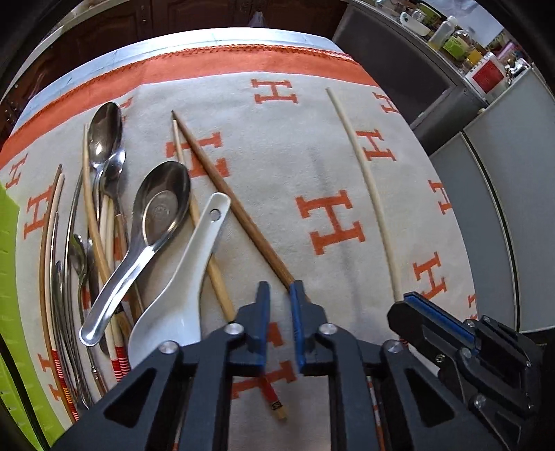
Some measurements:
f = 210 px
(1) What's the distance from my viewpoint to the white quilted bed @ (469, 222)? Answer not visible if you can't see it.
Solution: not visible
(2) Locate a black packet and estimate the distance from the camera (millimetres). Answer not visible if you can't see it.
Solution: not visible
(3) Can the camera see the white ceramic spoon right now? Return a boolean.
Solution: True
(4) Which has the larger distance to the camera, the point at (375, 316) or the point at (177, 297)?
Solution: The point at (375, 316).
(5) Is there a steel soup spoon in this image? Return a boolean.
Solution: True
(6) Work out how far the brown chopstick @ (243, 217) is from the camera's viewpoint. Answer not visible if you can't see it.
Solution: 139 mm.
